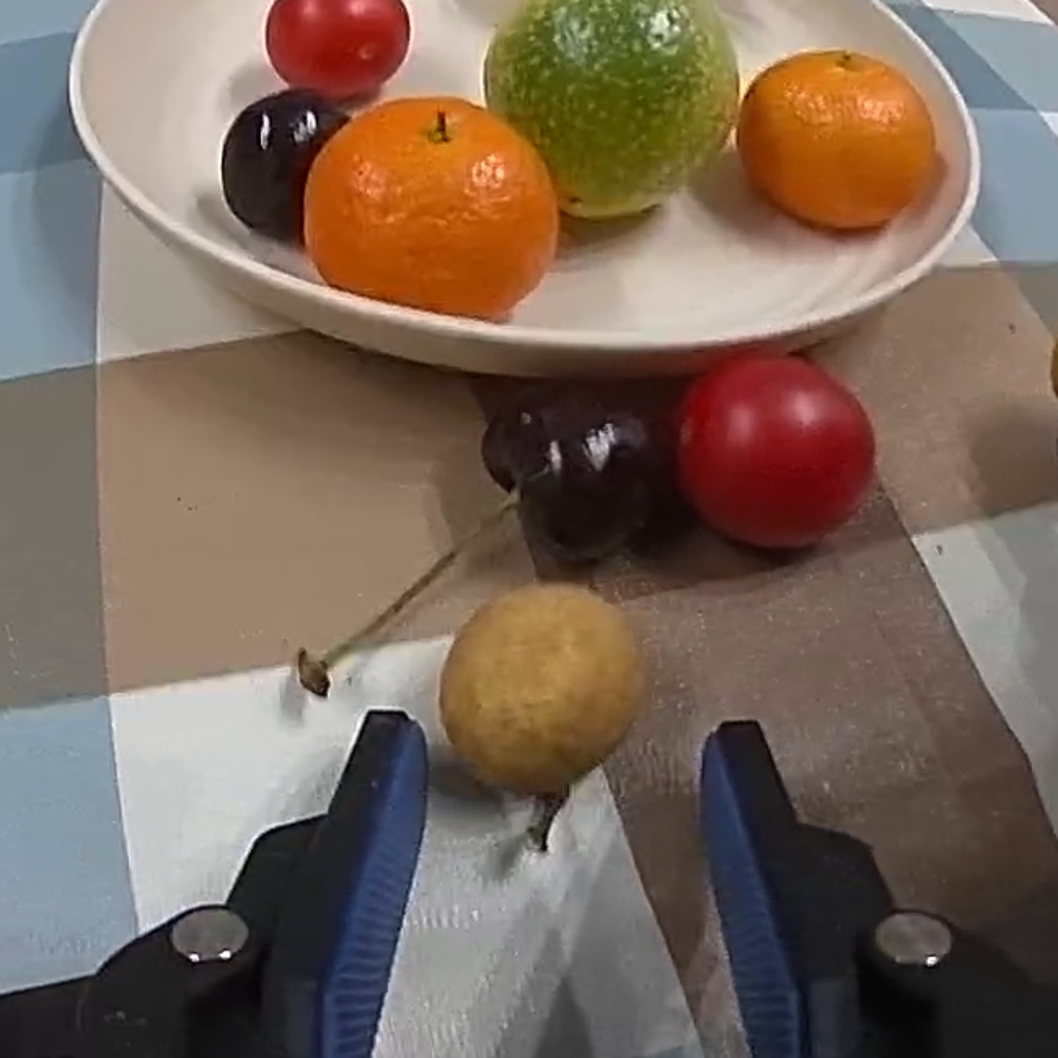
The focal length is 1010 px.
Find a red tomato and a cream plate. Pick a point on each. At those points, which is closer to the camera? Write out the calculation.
Red tomato: pixel (773, 434), depth ≈ 14.3 cm
Cream plate: pixel (711, 273), depth ≈ 19.6 cm
Compare the depths: 14.3 < 19.6
Answer: red tomato
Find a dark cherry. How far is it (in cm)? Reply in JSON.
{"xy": [276, 141], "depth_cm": 17.1}
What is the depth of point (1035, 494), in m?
0.179
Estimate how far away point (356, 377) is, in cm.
17.5
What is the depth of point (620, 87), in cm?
16.7
